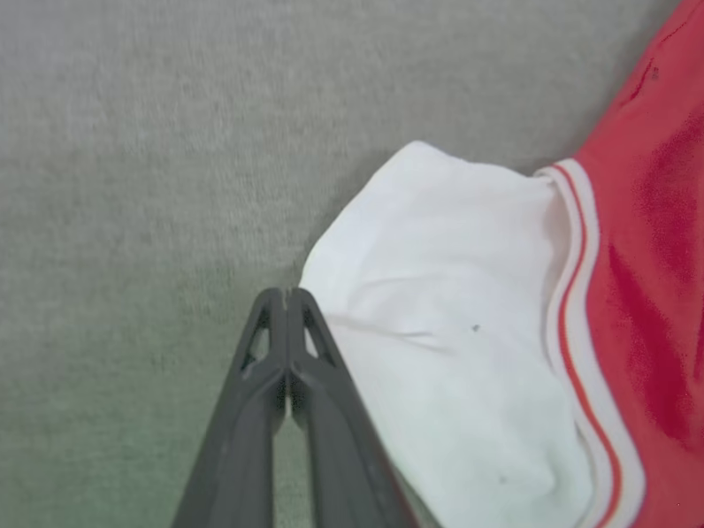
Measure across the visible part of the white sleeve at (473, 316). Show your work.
Real size ≈ 12.8 cm
Endpoints: (390, 159), (581, 520)
Apparent size = √((581 − 390)² + (520 − 159)²) = 408 px
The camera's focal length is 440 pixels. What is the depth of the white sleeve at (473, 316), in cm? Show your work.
Depth = focal length × real size / apparent size = 440 × 12.8 / 408 = 13.8 cm
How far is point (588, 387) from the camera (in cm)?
13.8
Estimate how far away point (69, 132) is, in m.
0.161
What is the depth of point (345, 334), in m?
0.135
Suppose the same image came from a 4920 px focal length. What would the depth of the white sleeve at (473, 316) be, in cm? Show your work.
Depth = focal length × real size / apparent size = 4920 × 12.8 / 408 = 154.4 cm
